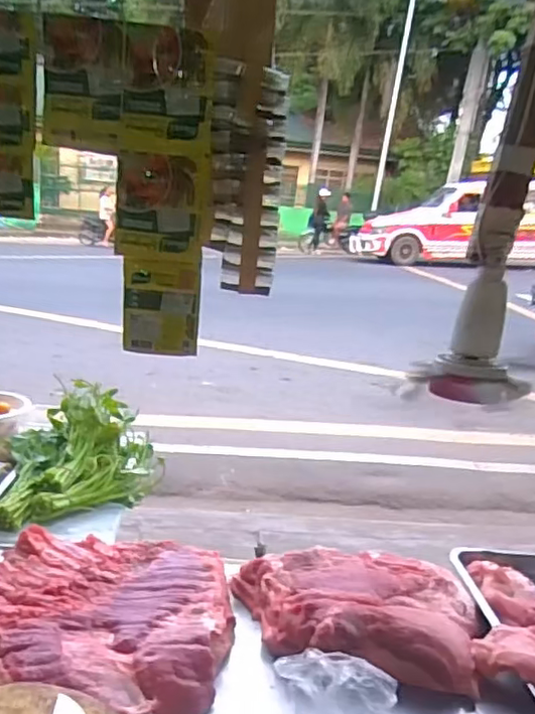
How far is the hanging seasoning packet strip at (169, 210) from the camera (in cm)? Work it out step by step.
Opposite edges: (169, 27), (158, 356)
Physical span ~ 35.2 cm
Span in pixels = sqrt((169 - 158)**2 + (356 - 27)**2) = 329 px
Focal length ~ 610 px
Depth = focal length * physical span / span in pixels = 610 * 35.2 / 329 = 65.3 cm
